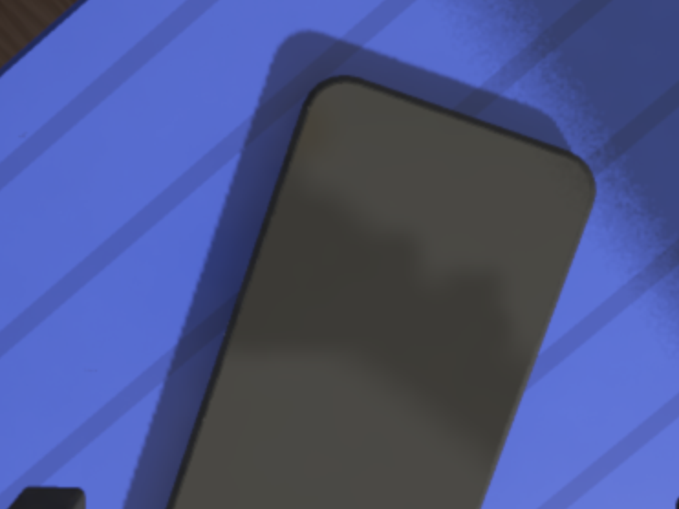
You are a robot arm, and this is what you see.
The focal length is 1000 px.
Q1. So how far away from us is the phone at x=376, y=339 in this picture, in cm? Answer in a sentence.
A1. From where the picture was taken, the phone at x=376, y=339 is about 23.3cm away.

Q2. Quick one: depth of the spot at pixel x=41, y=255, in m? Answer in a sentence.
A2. The distance between the lens and the spot at pixel x=41, y=255 is 0.234m.

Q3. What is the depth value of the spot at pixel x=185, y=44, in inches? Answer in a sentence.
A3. The spot at pixel x=185, y=44 has a depth from the camera of 9.1in.

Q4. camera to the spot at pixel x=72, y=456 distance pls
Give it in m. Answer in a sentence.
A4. Measured from the camera, the spot at pixel x=72, y=456 is 0.240m away.

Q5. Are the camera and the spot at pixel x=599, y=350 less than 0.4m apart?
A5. Yes.

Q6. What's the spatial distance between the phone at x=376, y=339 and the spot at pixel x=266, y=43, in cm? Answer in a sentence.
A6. The vector from the phone at x=376, y=339 to the spot at pixel x=266, y=43 has a length of 7.3cm.

